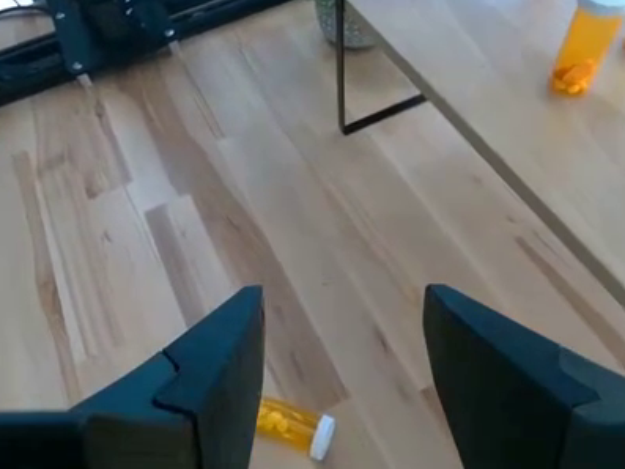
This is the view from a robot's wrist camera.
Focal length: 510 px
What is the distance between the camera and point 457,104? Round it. The z-distance from the camera to point 457,104 is 0.30 meters.
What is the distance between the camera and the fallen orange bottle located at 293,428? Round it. The z-distance from the camera to the fallen orange bottle located at 293,428 is 0.35 meters.
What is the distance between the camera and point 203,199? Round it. The z-distance from the camera to point 203,199 is 0.46 meters.
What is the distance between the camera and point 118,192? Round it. The z-distance from the camera to point 118,192 is 0.47 meters.
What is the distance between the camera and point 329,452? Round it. The z-distance from the camera to point 329,452 is 0.35 meters.
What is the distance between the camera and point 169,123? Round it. The z-distance from the camera to point 169,123 is 0.52 meters.
